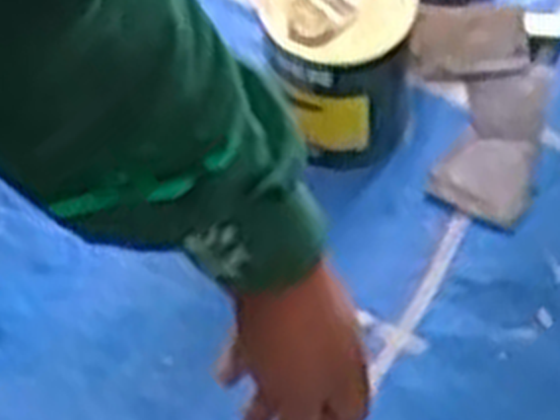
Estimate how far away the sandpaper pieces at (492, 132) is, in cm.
179.3
